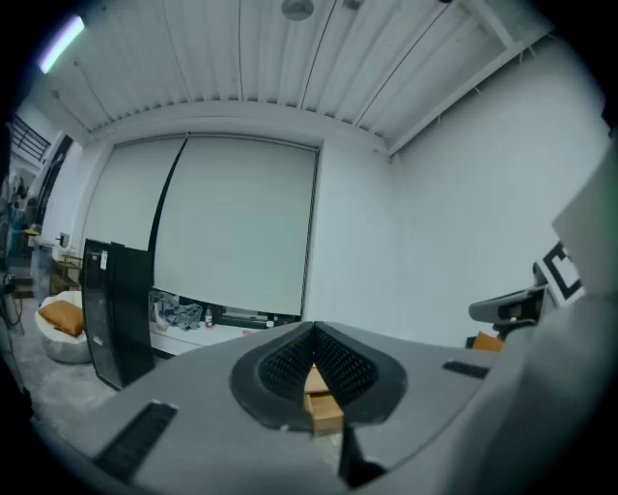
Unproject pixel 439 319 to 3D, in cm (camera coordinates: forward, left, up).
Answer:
(95.7, -113.3, -62.4)

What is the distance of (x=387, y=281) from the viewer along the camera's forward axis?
4.760ft

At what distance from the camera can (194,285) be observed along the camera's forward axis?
47.44 inches

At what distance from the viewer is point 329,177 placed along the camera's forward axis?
1.45 meters

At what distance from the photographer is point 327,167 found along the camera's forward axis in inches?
57.76

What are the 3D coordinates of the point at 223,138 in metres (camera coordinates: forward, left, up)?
(1.391, 1.085, 1.367)

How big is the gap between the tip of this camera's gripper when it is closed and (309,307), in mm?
1227

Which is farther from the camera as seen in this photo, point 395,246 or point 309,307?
point 395,246

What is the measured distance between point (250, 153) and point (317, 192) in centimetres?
92.9

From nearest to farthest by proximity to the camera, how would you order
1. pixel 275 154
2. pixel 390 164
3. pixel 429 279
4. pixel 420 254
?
pixel 429 279, pixel 420 254, pixel 275 154, pixel 390 164

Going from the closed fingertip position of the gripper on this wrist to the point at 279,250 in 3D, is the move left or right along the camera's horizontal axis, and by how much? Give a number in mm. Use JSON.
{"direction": "left", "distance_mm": 313}

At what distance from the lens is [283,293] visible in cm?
134.5

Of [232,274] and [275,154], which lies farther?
[275,154]

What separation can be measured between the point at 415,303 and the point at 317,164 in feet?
6.14

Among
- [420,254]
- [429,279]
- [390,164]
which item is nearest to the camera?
[429,279]

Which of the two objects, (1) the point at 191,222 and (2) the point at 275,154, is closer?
(1) the point at 191,222

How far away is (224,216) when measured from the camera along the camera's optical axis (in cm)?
132.3

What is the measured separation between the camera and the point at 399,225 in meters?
1.58

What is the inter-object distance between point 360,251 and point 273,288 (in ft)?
3.04

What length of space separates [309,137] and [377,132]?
92.6cm

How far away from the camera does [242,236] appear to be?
133.8cm

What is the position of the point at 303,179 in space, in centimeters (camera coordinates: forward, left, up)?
(153.7, 8.2, 77.7)

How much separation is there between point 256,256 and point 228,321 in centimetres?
76.8

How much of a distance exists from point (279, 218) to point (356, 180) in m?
0.97

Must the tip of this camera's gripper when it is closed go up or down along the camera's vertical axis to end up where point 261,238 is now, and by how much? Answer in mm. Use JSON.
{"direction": "up", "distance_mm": 155}

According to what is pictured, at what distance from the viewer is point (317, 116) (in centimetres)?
142.6

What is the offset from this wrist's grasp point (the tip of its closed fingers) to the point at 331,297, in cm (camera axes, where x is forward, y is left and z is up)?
(118.7, -18.2, -39.4)
